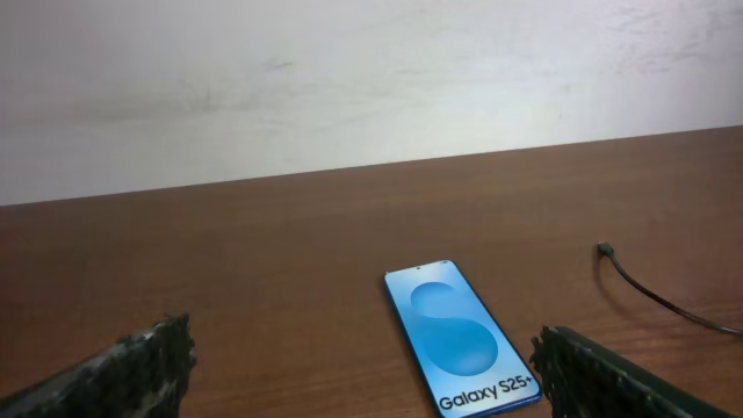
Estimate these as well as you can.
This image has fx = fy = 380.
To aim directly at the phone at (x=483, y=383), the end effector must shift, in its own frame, down.
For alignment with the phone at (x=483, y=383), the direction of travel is right.
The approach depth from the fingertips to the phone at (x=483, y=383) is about 12 cm.
